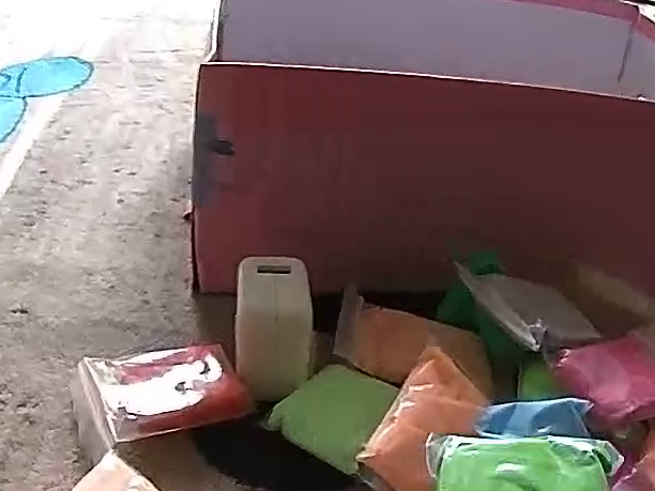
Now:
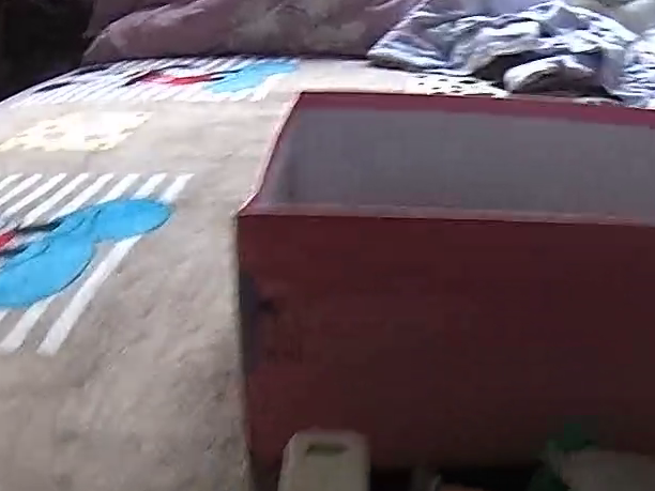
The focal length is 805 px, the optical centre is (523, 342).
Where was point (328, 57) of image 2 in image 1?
out of view
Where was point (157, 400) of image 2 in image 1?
[103, 238]
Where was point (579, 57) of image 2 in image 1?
out of view
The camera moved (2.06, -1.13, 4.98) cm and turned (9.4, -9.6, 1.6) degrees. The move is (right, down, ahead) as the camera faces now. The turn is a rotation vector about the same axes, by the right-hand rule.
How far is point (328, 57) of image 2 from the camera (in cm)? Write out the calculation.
Match in image 1: out of view, so can't triangulate
Depth by eye ≈ 112.4 cm
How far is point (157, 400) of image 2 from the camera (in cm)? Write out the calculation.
Match in image 1: (103, 238)
Lens distortion: too large to triangulate
Depth by eye ≈ 32.9 cm
